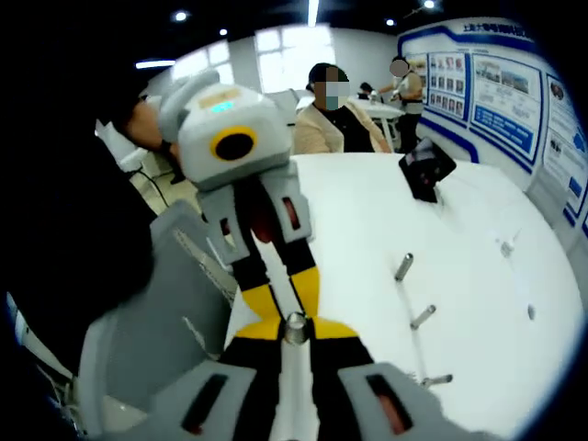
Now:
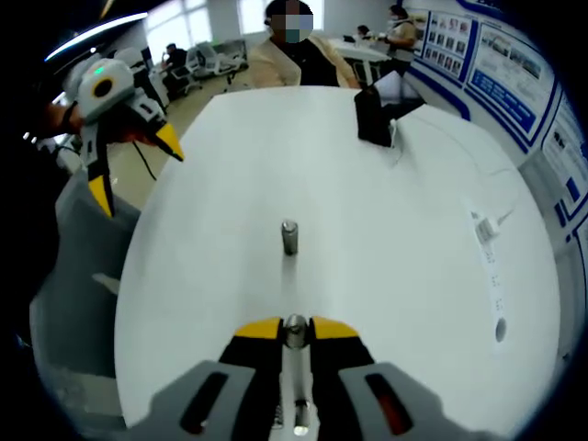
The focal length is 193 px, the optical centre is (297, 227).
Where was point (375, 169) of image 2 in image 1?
[430, 220]
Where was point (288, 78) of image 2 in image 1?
[332, 143]
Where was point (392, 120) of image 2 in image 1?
[437, 182]
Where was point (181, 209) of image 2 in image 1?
hidden
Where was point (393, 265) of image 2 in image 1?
[456, 280]
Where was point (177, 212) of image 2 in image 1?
hidden
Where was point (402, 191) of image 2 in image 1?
[450, 233]
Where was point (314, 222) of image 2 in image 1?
hidden
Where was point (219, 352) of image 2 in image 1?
hidden
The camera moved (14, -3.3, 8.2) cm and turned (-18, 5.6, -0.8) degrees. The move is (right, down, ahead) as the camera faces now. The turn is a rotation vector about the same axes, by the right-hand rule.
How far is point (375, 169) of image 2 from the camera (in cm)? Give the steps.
In image 1: (430, 220)
Lens distortion: too large to triangulate
Depth ≈ 28.3 cm
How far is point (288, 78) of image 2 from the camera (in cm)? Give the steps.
In image 1: (332, 143)
Lens distortion: too large to triangulate
Depth ≈ 61.6 cm
